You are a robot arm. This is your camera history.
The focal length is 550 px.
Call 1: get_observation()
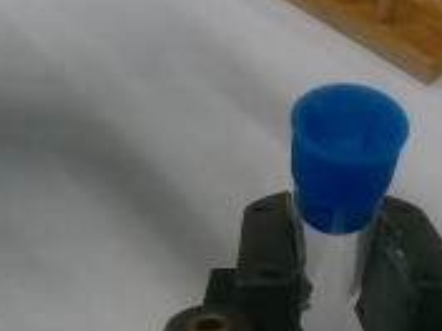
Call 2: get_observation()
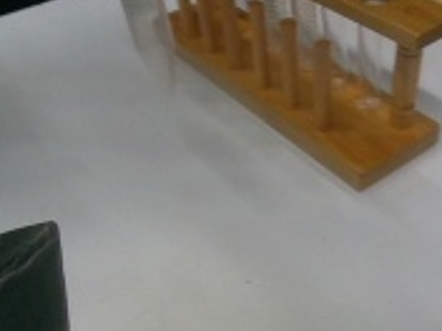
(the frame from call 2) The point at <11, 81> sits 43.1 cm from the camera.
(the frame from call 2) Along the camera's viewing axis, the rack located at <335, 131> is 32.5 cm out.
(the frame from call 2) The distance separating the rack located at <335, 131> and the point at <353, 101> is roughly 3.2 cm.
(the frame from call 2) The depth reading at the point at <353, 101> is 34.5 cm.
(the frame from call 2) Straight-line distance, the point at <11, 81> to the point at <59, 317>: 38.2 cm.
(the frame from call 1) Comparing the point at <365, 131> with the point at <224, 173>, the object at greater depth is the point at <224, 173>.
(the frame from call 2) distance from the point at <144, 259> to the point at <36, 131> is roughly 14.4 cm
